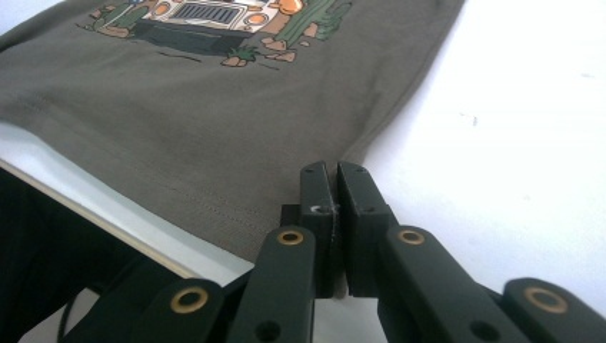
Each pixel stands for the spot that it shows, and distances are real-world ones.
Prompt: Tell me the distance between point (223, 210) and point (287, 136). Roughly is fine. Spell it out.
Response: Four centimetres

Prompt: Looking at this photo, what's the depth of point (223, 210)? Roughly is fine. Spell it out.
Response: Ten centimetres

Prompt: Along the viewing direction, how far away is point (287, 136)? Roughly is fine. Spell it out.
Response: Twelve centimetres

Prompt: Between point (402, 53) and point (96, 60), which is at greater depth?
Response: Point (96, 60)

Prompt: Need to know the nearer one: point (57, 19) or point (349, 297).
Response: Point (349, 297)

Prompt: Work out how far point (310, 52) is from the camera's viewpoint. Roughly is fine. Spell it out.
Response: Sixteen centimetres

